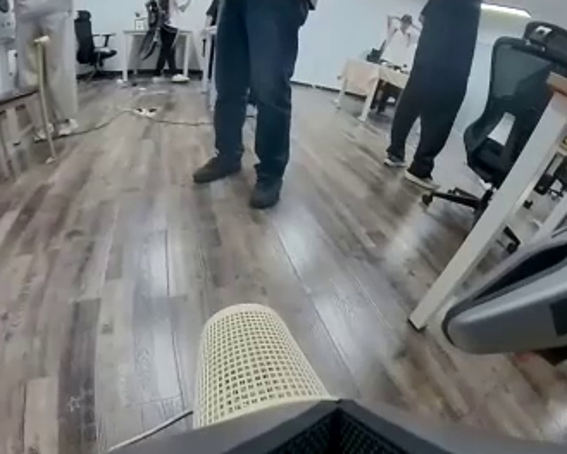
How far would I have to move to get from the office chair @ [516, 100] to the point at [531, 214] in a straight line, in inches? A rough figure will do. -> 69
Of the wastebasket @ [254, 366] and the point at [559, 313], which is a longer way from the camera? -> wastebasket @ [254, 366]
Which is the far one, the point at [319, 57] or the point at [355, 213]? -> point at [319, 57]
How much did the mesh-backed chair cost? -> I can't tell the chair's price from a photo.
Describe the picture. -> A low, wide view of a room with a wood-look floor shows several people standing, some tables and office chairs, and a cream perforated basket in the foreground.
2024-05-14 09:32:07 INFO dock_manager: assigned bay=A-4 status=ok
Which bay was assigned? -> The assigned bay was A-4.
